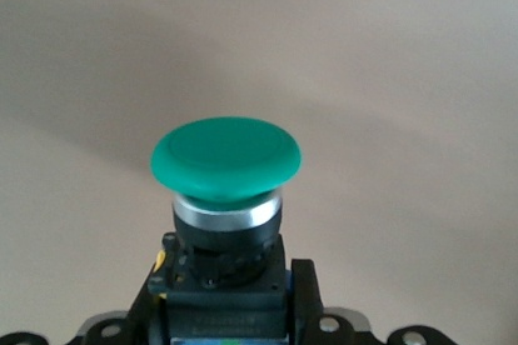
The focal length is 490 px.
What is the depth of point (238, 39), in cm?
20.8
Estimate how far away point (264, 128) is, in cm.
14.7
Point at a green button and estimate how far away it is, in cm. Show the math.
Pixel: (219, 161)
Endpoints: (162, 182), (288, 134)
Span in the image = √((288 − 162)² + (182 − 134)²) = 135 px
Physical span ≈ 3.9 cm
Depth = focal length × physical span ÷ span in the image = 490 × 3.9 ÷ 135 = 14.2 cm
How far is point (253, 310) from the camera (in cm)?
12.8
